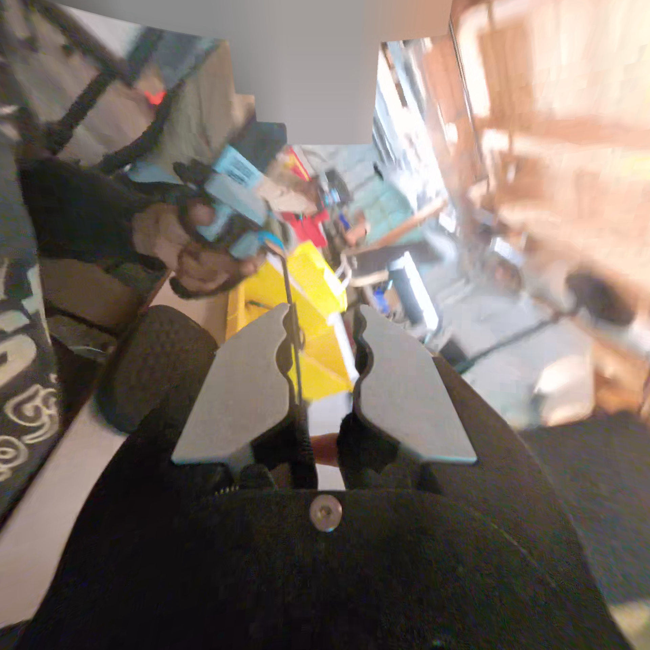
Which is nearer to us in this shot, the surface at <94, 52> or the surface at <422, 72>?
The surface at <94, 52>
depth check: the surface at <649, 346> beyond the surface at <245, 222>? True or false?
True
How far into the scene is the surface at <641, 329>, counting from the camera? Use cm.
About 265.2 cm
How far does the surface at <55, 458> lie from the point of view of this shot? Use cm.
About 22.1 cm
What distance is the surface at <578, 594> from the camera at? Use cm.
About 4.4 cm
